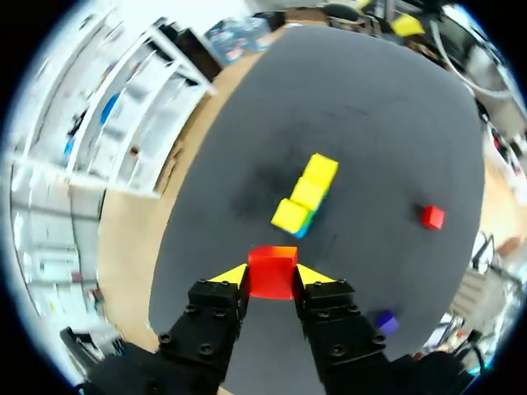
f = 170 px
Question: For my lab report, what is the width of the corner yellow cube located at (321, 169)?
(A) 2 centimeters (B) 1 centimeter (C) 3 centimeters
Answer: C

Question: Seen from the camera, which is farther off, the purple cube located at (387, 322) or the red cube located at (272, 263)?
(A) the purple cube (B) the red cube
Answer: A

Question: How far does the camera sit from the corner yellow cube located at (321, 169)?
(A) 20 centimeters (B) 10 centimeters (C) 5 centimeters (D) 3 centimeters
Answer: A

